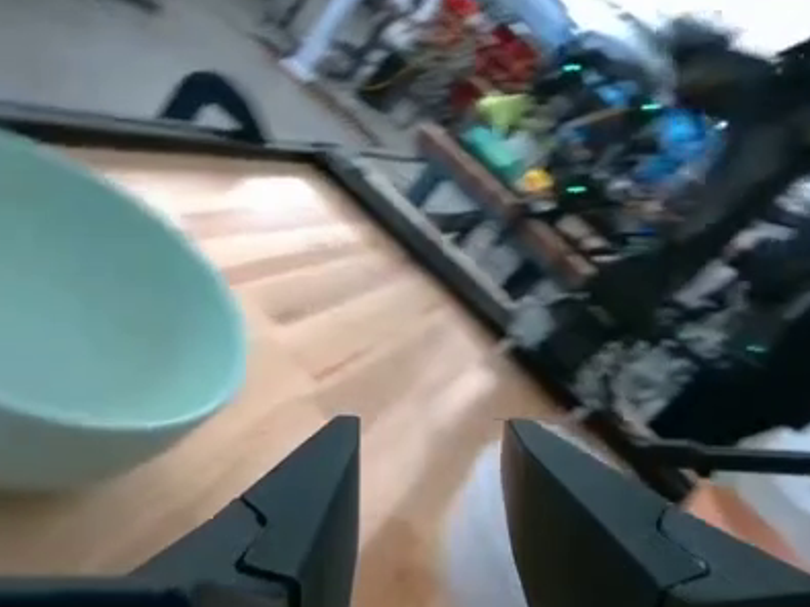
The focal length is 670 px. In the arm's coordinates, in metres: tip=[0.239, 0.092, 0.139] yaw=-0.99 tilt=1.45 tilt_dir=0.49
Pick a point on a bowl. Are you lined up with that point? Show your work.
Bowl: at (15, 316)
Spot straight below the gripper: below the picture
Gap right in the picture: about -0.100 m
Gap up in the picture: about 0.168 m
Picture right, in the arm's axes = (cos(yaw), sin(yaw)) = (cos(-0.99), sin(-0.99)) = (0.549, -0.836)
Picture up, in the arm's axes = (-sin(yaw), cos(yaw)) = (0.836, 0.549)
Move = gap right * picture right + gap up * picture up = -0.100 * (0.549, -0.836) + 0.168 * (0.836, 0.549) = (0.086, 0.176) m
Goal = tip + move = (0.239, 0.092) + (0.086, 0.176) = (0.325, 0.268) m
Distance to move = sqrt(0.086^2 + 0.176^2) = 0.196 m
Lined up (within 0.02 m)? 0.196 >= 0.02, so no
